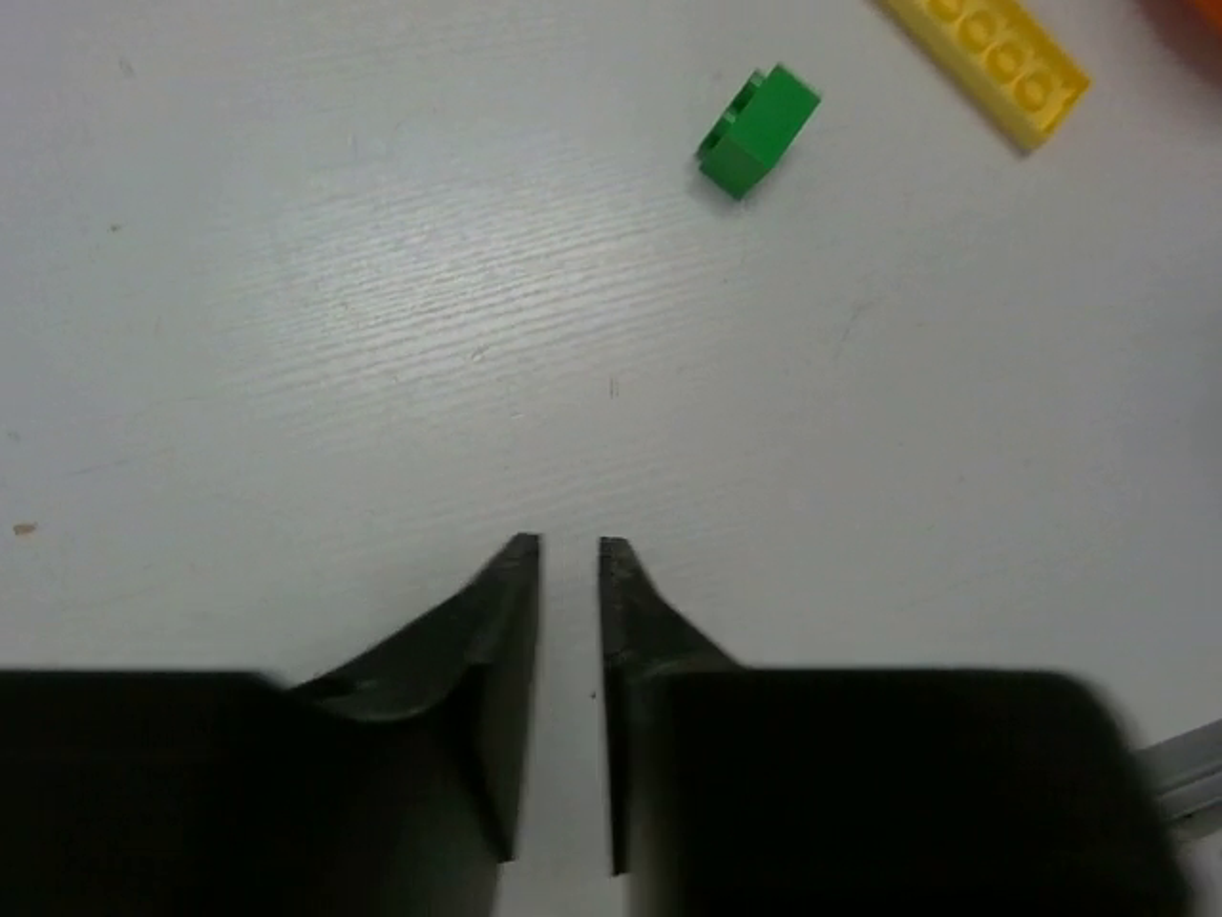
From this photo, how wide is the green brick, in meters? 0.023 meters
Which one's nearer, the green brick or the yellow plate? The green brick
